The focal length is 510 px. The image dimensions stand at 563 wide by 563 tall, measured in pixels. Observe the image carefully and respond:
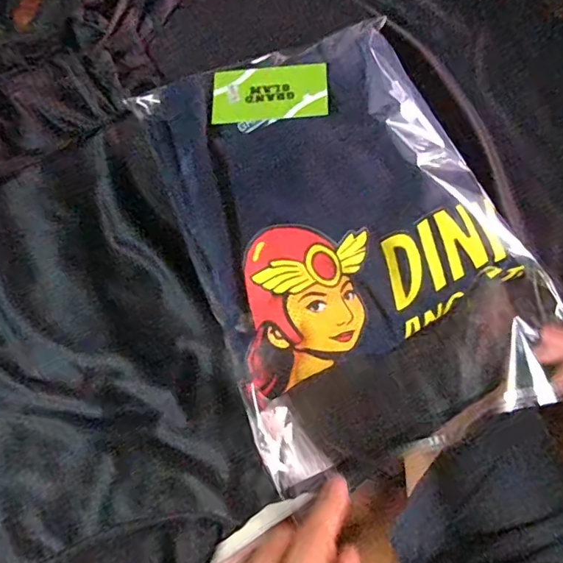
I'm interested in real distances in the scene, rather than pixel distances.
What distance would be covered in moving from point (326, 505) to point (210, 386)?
0.362ft

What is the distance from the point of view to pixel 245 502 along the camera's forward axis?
1.208ft

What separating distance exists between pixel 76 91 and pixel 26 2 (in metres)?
1.16

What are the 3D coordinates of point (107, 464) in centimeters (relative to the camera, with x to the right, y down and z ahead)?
(-11.6, 12.2, 36.3)

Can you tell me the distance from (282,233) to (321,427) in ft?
0.46

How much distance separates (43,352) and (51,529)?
4.55 inches

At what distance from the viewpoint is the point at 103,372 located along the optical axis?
1.218 feet

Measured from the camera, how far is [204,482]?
36.9 cm

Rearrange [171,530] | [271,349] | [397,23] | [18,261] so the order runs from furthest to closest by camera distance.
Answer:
1. [397,23]
2. [18,261]
3. [171,530]
4. [271,349]

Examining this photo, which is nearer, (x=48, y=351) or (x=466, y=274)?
(x=466, y=274)

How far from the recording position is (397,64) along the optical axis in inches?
16.38

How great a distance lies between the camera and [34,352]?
38.2 centimetres

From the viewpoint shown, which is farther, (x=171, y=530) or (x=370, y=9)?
(x=370, y=9)

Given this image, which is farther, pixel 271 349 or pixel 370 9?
pixel 370 9

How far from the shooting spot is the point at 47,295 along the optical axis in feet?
1.30

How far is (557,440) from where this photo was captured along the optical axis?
0.47 metres

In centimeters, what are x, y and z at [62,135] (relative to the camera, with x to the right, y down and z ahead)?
(-18.6, -12.6, 43.8)

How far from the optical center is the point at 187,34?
0.47 m

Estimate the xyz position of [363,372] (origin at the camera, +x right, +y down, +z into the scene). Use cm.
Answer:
(6.1, 6.5, 37.3)

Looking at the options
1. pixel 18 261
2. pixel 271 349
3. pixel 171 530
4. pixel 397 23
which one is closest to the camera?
pixel 271 349

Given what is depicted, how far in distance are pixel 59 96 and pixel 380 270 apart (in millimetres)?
313

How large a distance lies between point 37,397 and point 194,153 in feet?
0.67

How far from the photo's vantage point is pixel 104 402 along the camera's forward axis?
0.37m
